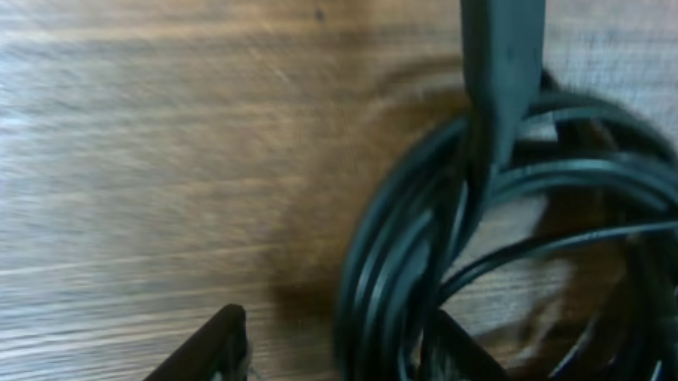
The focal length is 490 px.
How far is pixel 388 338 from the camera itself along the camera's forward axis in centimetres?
10.5

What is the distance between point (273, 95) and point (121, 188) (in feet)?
0.122

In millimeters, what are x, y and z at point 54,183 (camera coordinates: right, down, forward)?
(-58, -1, 99)

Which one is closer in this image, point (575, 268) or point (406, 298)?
point (406, 298)

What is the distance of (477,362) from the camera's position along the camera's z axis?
0.236 feet

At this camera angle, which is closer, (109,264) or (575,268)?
(109,264)

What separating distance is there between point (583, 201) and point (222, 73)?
91mm

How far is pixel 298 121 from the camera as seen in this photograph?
0.346 ft

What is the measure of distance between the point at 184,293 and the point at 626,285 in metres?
0.113

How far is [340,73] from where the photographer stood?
10.5 cm

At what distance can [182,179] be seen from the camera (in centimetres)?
10.3

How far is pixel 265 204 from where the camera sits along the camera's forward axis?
0.108m

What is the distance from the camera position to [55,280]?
0.103 meters

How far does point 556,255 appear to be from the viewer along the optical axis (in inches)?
4.91

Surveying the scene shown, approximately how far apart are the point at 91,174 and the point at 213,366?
51 millimetres

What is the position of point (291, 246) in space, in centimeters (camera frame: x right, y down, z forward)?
(-1.1, 1.3, 11.1)

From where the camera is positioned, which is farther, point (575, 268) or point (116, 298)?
point (575, 268)

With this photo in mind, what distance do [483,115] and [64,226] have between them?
0.087 metres

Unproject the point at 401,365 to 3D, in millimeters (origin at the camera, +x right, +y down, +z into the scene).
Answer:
(13, 38, 106)

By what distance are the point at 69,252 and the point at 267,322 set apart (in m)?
0.045

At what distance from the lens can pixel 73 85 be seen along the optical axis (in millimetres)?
95
